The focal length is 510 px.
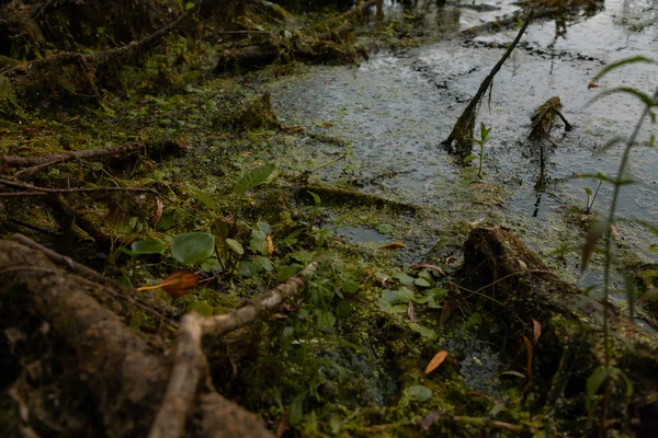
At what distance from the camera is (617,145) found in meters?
3.58

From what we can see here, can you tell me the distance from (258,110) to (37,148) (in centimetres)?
148

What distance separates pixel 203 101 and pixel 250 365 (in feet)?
10.2

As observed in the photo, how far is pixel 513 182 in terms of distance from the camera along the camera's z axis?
3086 millimetres

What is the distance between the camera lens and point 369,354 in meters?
1.79

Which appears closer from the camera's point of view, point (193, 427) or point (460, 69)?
point (193, 427)

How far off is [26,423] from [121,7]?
4.49 m

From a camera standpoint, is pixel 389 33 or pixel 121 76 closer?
pixel 121 76

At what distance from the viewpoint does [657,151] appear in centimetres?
345

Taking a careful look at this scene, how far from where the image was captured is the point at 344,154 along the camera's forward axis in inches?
134

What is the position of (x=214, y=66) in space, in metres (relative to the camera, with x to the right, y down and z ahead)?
(-1.14, -1.52, 5.05)

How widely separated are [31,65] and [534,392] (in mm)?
3818

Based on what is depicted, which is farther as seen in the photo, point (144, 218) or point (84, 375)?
point (144, 218)

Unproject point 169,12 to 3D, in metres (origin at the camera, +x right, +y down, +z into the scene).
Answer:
(-1.58, -2.05, 5.05)

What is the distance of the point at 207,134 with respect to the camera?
11.9ft

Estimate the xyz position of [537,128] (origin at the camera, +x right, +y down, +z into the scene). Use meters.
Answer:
(1.49, -0.65, 3.63)

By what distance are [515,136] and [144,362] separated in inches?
129

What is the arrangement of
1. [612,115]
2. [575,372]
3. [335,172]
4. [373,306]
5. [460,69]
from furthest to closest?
[460,69] > [612,115] > [335,172] > [373,306] > [575,372]

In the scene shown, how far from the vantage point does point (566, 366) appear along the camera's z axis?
5.09 ft

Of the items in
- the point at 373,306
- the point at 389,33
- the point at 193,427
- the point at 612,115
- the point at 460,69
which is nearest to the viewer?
the point at 193,427

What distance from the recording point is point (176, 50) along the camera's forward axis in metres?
5.09

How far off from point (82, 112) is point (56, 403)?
3.19 meters

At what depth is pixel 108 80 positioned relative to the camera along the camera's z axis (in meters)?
4.18
